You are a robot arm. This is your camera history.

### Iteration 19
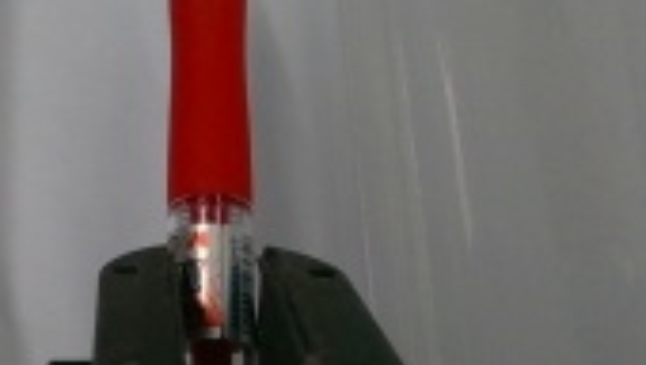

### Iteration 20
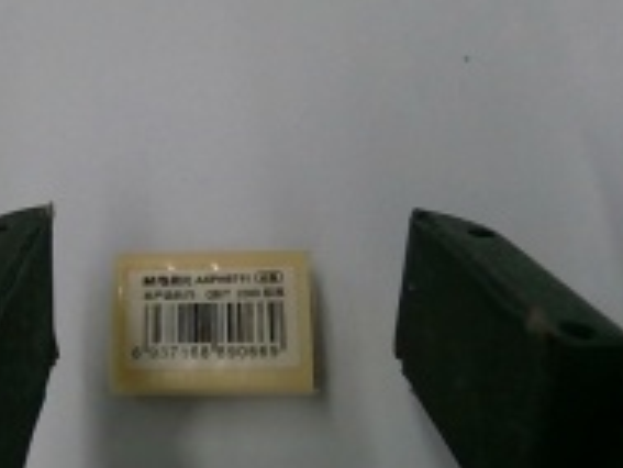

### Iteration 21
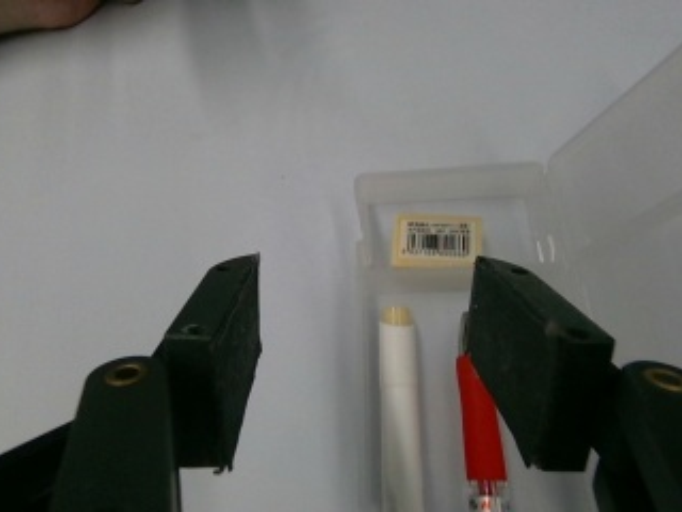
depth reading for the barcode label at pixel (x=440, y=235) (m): 0.18
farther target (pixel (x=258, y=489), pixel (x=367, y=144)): pixel (x=367, y=144)
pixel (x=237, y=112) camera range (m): 0.23
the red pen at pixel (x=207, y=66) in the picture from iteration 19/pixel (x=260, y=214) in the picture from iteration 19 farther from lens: pixel (x=260, y=214) in the picture from iteration 19
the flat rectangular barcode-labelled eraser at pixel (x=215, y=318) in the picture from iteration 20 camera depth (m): 0.12
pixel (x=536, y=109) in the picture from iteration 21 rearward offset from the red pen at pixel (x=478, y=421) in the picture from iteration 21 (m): 0.07
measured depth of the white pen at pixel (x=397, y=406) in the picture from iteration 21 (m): 0.16
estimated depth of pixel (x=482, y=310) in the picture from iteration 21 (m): 0.10
